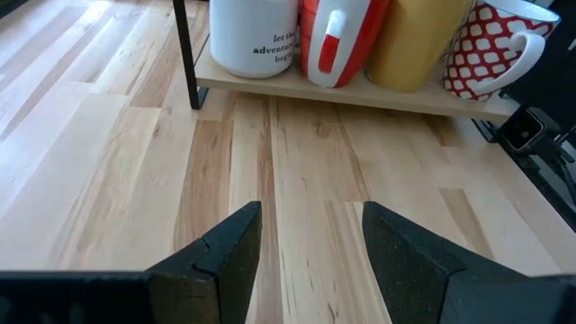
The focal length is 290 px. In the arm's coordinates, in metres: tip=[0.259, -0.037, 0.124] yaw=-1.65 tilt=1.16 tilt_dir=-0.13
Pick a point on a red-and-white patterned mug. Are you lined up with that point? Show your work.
Red-and-white patterned mug: pixel (508, 25)
Spot straight below the gripper: below the picture
Gap right in the picture ≈ 0.218 m
Gap up in the picture ≈ 0.252 m
Picture right, in the arm's axes = (cos(yaw), sin(yaw)) = (cos(-1.65), sin(-1.65)) = (-0.079, -0.997)
Picture up, in the arm's axes = (-sin(yaw), cos(yaw)) = (0.997, -0.079)
Move = gap right · picture right + gap up · picture up = 0.218 · (-0.079, -0.997) + 0.252 · (0.997, -0.079) = (0.234, -0.237) m
Goal = tip + move = (0.259, -0.037) + (0.234, -0.237) = (0.493, -0.274) m
Length of the move = √(0.234² + (-0.237)²) = 0.333 m
Lined up (within 0.02 m)? 0.333 ≥ 0.02, so no
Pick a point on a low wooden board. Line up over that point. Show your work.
Low wooden board: pixel (433, 102)
Spot straight below the gripper: below the picture
Gap right in the picture ≈ 0.182 m
Gap up in the picture ≈ 0.253 m
Picture right, in the arm's axes = (cos(yaw), sin(yaw)) = (cos(-1.65), sin(-1.65)) = (-0.079, -0.997)
Picture up, in the arm's axes = (-sin(yaw), cos(yaw)) = (0.997, -0.079)
Move = gap right · picture right + gap up · picture up = 0.182 · (-0.079, -0.997) + 0.253 · (0.997, -0.079) = (0.238, -0.201) m
Goal = tip + move = (0.259, -0.037) + (0.238, -0.201) = (0.497, -0.238) m
Length of the move = √(0.238² + (-0.201)²) = 0.312 m
Lined up before moving (within 0.02 m)? 0.312 ≥ 0.02, so no
